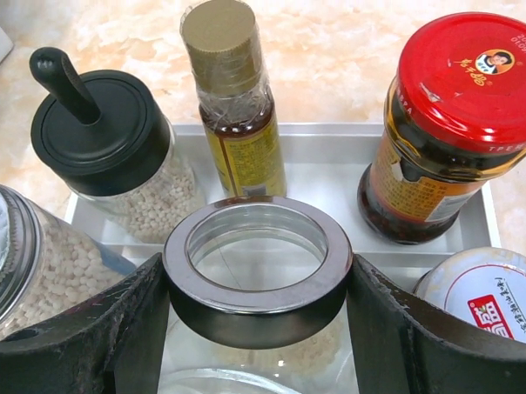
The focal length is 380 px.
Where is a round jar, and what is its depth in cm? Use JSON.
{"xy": [481, 91], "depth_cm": 14.1}
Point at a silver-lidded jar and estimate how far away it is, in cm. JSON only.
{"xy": [2, 265], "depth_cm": 11.3}
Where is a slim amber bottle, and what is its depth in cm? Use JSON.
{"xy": [217, 25], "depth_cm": 14.1}
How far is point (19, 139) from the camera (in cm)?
32.0
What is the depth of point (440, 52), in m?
0.15
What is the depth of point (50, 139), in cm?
17.8
